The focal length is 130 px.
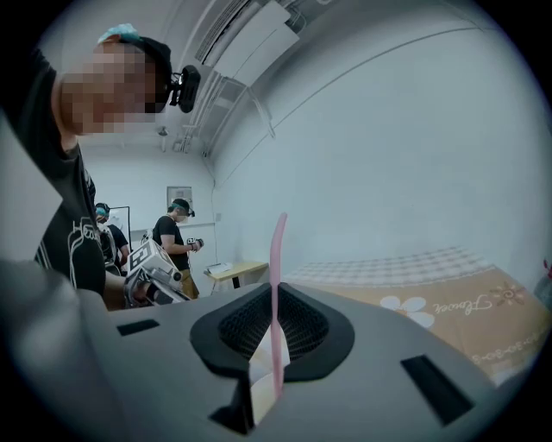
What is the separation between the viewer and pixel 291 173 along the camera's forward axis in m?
1.124

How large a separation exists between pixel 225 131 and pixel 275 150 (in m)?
1.463

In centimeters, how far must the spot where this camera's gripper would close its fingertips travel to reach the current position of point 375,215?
83.8

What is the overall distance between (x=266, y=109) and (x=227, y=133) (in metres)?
1.038

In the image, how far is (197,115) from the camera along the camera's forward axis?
5.160 ft

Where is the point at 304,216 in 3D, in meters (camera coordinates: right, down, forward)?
(0.231, -0.024, 1.069)

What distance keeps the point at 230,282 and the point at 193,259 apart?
2.697ft

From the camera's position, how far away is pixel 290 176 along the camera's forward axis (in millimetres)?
1143

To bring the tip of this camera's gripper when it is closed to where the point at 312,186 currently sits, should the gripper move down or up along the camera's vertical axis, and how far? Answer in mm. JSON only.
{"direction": "up", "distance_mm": 315}

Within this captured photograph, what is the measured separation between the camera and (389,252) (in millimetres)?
612

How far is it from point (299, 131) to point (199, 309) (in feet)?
4.257

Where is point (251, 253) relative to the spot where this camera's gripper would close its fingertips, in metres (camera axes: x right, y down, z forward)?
(-0.320, 0.398, 1.563)

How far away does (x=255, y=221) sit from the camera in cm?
155.2

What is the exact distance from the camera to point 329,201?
35.71 inches

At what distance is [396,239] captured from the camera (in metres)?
0.587

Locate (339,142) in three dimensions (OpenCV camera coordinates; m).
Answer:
(0.452, -0.547, 0.804)

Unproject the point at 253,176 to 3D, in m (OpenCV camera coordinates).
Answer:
(-0.284, -0.524, 1.546)

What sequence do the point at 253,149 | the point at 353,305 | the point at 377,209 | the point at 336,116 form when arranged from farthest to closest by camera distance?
the point at 253,149, the point at 336,116, the point at 377,209, the point at 353,305

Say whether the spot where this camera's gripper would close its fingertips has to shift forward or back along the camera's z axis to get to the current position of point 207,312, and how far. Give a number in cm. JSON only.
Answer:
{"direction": "back", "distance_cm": 4.7}

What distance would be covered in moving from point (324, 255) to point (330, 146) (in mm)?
827

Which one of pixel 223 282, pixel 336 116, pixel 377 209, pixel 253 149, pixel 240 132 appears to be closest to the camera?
pixel 377 209

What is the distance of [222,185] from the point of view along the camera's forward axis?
2229 mm

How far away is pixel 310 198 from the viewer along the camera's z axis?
101.4cm

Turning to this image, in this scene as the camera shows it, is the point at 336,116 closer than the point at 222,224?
Yes

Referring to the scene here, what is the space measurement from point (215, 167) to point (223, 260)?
185.6 cm

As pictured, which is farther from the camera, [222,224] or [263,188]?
[222,224]

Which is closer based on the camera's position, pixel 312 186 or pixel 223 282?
pixel 312 186
